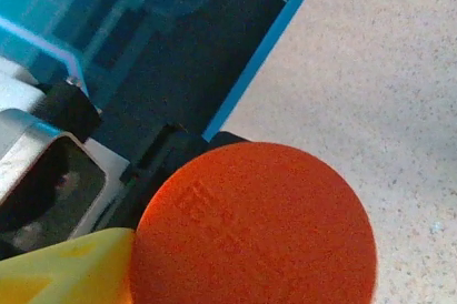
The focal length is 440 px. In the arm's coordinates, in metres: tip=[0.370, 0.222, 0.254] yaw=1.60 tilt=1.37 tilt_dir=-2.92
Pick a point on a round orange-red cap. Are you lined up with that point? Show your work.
Round orange-red cap: at (252, 259)
Going straight down, the gripper lands at: (299, 250)
Gap right in the picture ≈ -0.003 m
Gap up in the picture ≈ -0.005 m
Picture right, in the arm's axes = (cos(yaw), sin(yaw)) = (cos(1.60), sin(1.60)) = (-0.029, 1.000)
Picture up, in the arm's axes = (-sin(yaw), cos(yaw)) = (-1.000, -0.029)
Move = gap right · picture right + gap up · picture up = -0.003 · (-0.029, 1.000) + (-0.005) · (-1.000, -0.029) = (0.005, -0.003) m
New position = tip + move = (0.370, 0.222) + (0.005, -0.003) = (0.375, 0.219) m
Length of the move = √(0.005² + (-0.003)²) = 0.006 m
Lined up (within 0.02 m)? 0.006 < 0.02, so yes
